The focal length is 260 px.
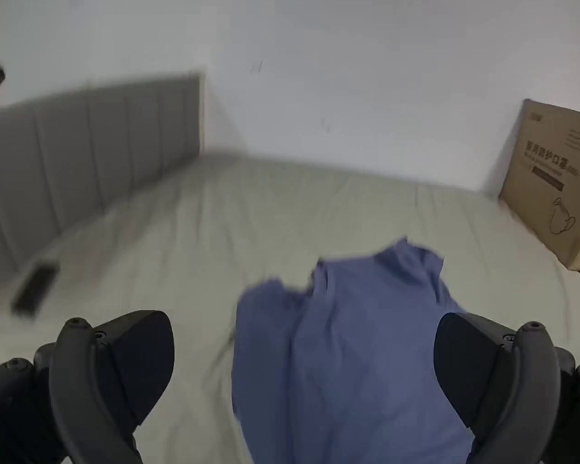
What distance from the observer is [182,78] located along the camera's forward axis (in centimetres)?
87.6

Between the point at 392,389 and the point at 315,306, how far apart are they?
188 millimetres

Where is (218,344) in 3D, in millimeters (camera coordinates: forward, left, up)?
(377, 111, -177)

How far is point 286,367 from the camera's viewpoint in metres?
0.35

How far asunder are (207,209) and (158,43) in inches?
39.04

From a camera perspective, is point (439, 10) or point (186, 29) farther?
point (186, 29)

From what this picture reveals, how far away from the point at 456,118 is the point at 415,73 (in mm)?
272

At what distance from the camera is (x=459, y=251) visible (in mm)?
609

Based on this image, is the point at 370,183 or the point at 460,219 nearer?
the point at 460,219

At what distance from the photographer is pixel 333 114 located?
1020 millimetres

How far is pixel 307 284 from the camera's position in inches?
19.97

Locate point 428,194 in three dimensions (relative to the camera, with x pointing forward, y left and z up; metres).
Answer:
(0.935, -0.552, 0.138)

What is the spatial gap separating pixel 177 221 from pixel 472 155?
1.22m

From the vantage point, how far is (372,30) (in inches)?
31.04

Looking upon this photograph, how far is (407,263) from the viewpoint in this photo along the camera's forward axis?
1.687 feet

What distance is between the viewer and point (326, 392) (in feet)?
1.07

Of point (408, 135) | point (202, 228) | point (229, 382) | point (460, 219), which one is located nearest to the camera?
point (229, 382)

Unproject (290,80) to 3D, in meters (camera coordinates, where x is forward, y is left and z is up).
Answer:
(0.975, 0.002, 0.638)

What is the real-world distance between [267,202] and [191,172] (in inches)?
15.02

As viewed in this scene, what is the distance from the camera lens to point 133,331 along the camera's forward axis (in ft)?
0.23

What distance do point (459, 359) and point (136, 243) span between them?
638 millimetres

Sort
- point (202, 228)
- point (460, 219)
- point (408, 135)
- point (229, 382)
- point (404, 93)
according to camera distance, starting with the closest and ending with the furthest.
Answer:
point (229, 382) < point (202, 228) < point (460, 219) < point (404, 93) < point (408, 135)

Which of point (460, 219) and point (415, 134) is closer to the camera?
point (460, 219)
